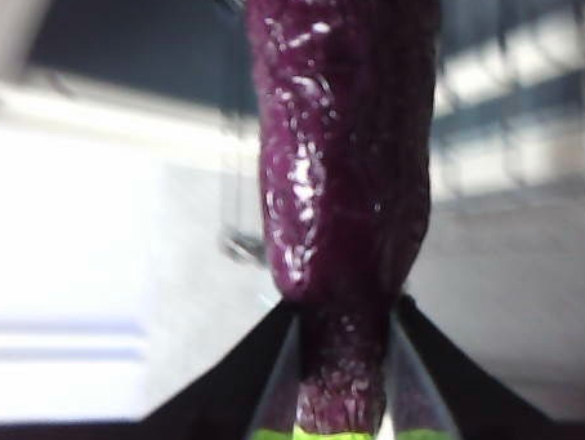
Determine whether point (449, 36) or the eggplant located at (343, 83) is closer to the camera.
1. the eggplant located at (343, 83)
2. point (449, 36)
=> 1
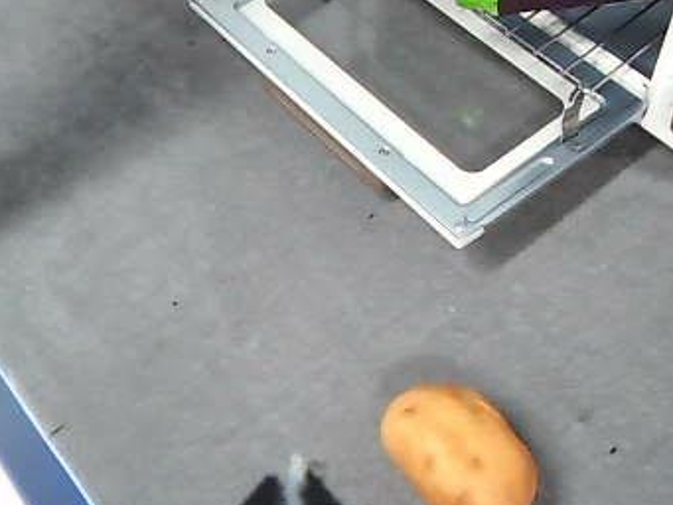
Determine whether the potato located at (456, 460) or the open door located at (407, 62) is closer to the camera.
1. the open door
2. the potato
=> 2
